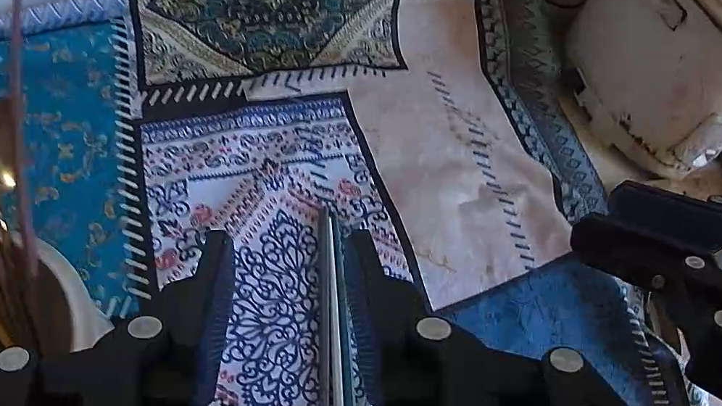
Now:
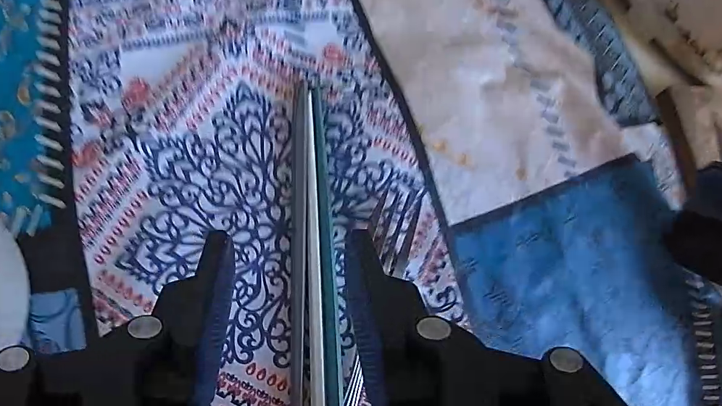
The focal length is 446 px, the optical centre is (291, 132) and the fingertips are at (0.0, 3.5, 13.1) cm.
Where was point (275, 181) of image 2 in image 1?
[307, 281]
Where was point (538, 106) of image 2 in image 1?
[505, 216]
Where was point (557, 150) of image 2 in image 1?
[519, 249]
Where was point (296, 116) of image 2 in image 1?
[320, 234]
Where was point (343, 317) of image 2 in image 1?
[356, 373]
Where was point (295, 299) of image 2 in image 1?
[322, 364]
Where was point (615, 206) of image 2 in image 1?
[568, 291]
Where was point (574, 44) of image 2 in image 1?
[538, 162]
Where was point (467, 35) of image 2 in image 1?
[450, 164]
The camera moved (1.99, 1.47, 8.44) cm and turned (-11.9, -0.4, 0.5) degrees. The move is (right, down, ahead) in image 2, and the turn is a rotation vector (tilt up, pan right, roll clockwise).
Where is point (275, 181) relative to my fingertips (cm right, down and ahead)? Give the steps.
Match in image 1: (307, 281)
Lens distortion: small
Corrected for the turn = (307, 281) rotated by (11.9, 0.4, -0.5) degrees = (310, 183)
Parallax in x = 310 − 275 = 35 px
Pixels from centre = 310 − 291 = 19 px
Depth = (focal length × move right − pixels from centre × move ahead) ÷ parallax = (446 × 1.99 − 19 × 8.44) ÷ 35 = (887.54 − 160.36) ÷ 35 = 727.18 ÷ 35 = 20.8 cm
Right of the camera = (x − centre x) × depth ÷ focal length = (275 − 291) × 20.8 ÷ 446 = -0.7 cm
Down from the camera = (y − centre y) × depth ÷ focal length = (181 − 132) × 20.8 ÷ 446 = 2.3 cm
From the fingertips = (right, down, depth) − fingertips = (-0.7, 2.3, 20.8) − (0.0, 3.5, 13.1) = (-0.7, -1.2, 7.7) cm
If I closed now, would that point be between the fingertips? no
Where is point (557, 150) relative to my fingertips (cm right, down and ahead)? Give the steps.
Match in image 1: (519, 249)
Lens distortion: large, but it mostly cancels out here
Corrected for the turn = (519, 249) rotated by (11.9, 0.4, -0.5) degrees = (516, 152)
Parallax in x = 516 − 557 = -41 px
Pixels from centre = 516 − 291 = 225 px
Depth = (focal length × move right − pixels from centre × move ahead) ÷ parallax = (446 × 1.99 − 225 × 8.44) ÷ (-41) = (887.54 − 1899) ÷ (-41) = -1011.46 ÷ (-41) = 24.7 cm
Right of the camera ≈ 17.0 cm
Down from the camera ≈ 1.2 cm
From the fingertips = (right, down, depth) − fingertips = (17.0, 1.2, 24.7) − (0.0, 3.5, 13.1) = (17.0, -2.3, 11.6) cm
If I closed now, would that point be between the fingertips? no
